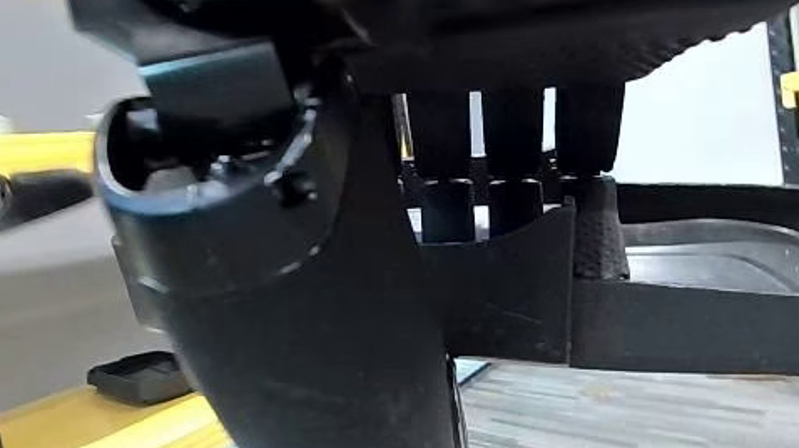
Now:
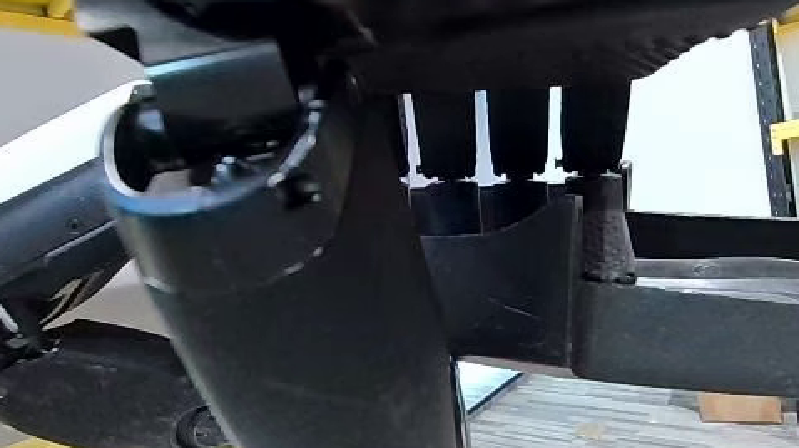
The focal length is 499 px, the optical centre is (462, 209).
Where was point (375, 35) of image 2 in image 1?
on the gripper
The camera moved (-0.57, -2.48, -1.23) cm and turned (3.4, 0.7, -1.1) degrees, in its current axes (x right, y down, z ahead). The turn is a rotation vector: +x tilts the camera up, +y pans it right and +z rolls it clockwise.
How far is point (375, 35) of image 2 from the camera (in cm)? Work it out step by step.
In image 1: it moves with the camera, so can't triangulate
Depth ≈ 5.8 cm
